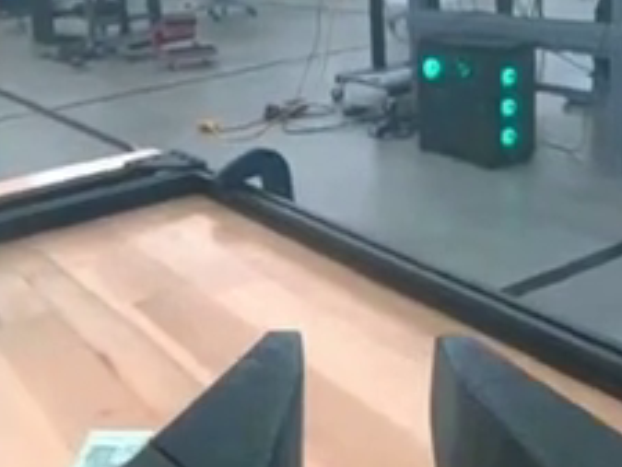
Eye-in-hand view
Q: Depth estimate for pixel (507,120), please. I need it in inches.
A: About 137.3 inches.
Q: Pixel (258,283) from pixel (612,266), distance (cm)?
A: About 221.9 centimetres.
